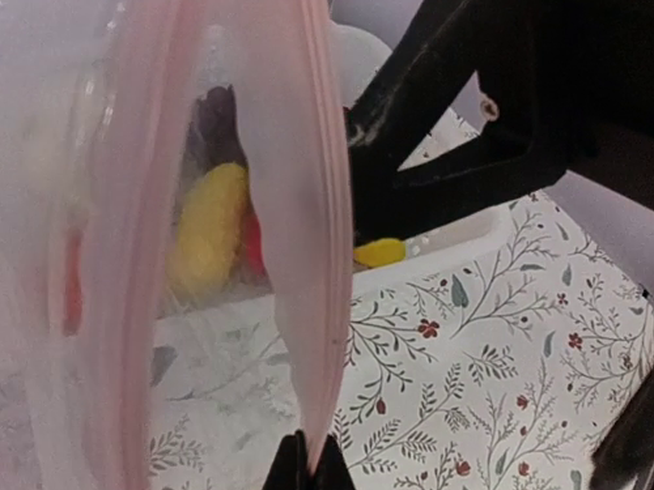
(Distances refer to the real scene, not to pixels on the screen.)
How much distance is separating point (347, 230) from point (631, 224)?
0.55 metres

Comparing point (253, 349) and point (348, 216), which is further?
point (253, 349)

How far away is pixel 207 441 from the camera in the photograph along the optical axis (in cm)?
26.6

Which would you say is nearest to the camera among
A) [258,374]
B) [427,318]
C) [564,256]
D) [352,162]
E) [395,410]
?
[352,162]

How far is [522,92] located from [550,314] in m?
0.36

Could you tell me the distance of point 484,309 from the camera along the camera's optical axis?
0.38 m

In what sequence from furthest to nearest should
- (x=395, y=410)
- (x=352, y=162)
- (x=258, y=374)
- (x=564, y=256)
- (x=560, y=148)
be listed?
1. (x=564, y=256)
2. (x=395, y=410)
3. (x=258, y=374)
4. (x=560, y=148)
5. (x=352, y=162)

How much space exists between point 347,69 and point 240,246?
0.22 metres

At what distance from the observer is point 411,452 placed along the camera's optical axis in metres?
0.29

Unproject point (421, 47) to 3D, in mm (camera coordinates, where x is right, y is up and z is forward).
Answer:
(16, 32, 67)

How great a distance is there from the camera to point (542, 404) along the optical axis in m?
0.34

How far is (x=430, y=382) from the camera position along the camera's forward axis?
32.7cm

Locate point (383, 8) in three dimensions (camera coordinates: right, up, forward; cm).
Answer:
(8.6, 34.4, 58.5)

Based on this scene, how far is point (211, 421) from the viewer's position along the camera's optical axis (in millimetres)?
274

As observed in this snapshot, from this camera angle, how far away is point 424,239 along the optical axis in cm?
31.5

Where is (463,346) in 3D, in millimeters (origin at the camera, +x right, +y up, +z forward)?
(113, -85, 352)

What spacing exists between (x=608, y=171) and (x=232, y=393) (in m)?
0.26

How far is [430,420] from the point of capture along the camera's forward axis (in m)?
0.31

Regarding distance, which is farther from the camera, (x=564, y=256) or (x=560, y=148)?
(x=564, y=256)

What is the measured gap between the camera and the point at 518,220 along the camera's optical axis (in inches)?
17.89

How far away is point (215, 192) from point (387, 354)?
0.581ft

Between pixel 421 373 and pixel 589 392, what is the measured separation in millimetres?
178
